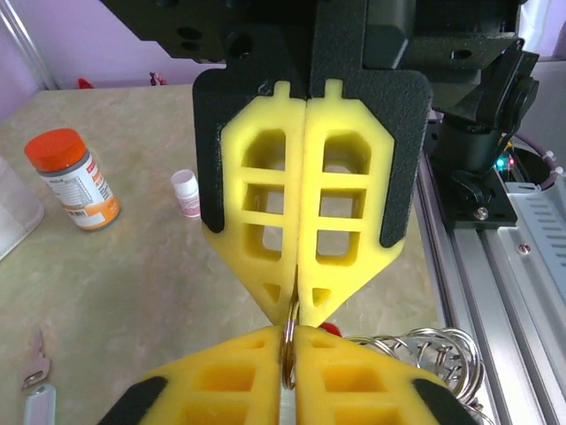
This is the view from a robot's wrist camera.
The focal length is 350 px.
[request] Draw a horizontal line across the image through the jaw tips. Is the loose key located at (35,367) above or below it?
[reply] The loose key located at (35,367) appears below the jaw tips in the image.
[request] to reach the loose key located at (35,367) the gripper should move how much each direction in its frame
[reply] To get to the loose key located at (35,367): 21 centimeters to the left, 18 centimeters down and 12 centimeters forward.
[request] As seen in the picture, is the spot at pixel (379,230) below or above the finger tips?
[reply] The spot at pixel (379,230) appears above the finger tips in the picture.
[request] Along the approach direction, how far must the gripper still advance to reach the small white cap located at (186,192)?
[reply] That'd be 27 centimeters.
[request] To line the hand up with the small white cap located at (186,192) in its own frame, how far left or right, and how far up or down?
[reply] The sideways and vertical offset from the gripper's axis to the small white cap located at (186,192) is 11 centimeters to the left and 9 centimeters down.
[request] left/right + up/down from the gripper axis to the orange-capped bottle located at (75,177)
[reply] To center the orange-capped bottle located at (75,177) on the tool axis, the gripper moves 22 centimeters to the left and 7 centimeters down.
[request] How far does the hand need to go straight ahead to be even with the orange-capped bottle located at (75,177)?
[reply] 25 centimeters in the pointing direction.
